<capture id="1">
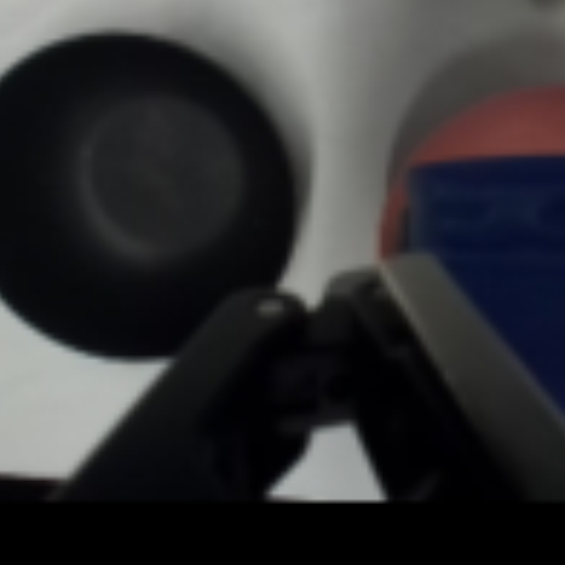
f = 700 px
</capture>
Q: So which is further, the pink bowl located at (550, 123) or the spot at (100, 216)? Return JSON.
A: {"answer": "spot at (100, 216)"}
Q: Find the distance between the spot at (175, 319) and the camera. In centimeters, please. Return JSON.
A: {"answer_cm": 42.4}
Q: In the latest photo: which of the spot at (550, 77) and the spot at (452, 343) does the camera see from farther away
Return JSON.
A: {"answer": "spot at (550, 77)"}
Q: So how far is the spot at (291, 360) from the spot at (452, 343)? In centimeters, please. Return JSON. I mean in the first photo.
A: {"answer_cm": 2.7}
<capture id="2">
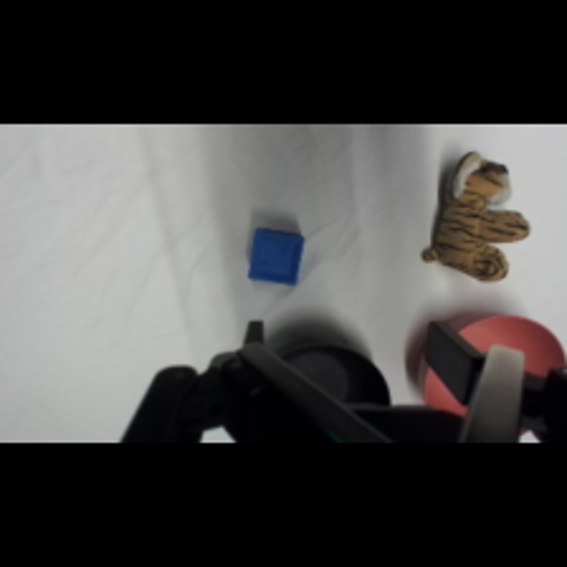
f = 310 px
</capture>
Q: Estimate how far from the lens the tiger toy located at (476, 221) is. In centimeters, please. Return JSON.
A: {"answer_cm": 33.1}
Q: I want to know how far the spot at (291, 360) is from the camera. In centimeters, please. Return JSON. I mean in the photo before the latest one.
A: {"answer_cm": 10.9}
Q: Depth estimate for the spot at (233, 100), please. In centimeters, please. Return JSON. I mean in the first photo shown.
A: {"answer_cm": 38.7}
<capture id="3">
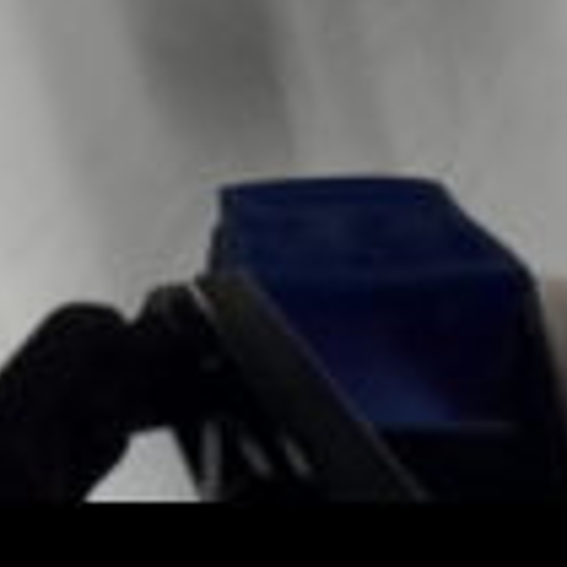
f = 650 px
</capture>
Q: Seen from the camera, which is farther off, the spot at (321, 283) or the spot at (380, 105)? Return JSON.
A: {"answer": "spot at (380, 105)"}
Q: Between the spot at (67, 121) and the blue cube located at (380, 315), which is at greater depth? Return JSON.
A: {"answer": "spot at (67, 121)"}
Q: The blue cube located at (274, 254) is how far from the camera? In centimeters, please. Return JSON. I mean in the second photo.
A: {"answer_cm": 34.7}
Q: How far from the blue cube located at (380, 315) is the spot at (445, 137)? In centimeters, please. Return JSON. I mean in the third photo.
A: {"answer_cm": 22.1}
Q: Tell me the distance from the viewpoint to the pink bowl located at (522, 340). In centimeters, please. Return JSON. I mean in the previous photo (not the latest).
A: {"answer_cm": 39.3}
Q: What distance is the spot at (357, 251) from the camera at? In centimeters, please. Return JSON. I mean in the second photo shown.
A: {"answer_cm": 39.4}
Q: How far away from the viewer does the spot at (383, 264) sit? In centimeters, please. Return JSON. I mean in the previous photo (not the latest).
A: {"answer_cm": 39.8}
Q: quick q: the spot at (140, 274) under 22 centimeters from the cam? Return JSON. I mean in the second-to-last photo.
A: {"answer": false}
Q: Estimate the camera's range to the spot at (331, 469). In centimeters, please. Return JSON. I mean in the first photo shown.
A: {"answer_cm": 48.1}
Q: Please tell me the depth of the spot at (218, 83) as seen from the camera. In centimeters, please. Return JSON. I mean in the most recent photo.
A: {"answer_cm": 30.1}
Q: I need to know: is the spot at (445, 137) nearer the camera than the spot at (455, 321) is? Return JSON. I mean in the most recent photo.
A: {"answer": false}
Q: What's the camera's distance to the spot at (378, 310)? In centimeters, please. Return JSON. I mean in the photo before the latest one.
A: {"answer_cm": 41.2}
